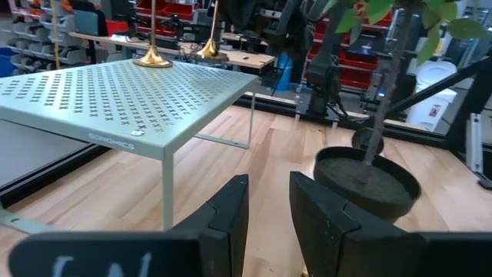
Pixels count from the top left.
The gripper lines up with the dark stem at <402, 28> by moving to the right.
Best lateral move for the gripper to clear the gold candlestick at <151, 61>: right.
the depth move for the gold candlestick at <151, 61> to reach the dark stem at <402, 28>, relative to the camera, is closer
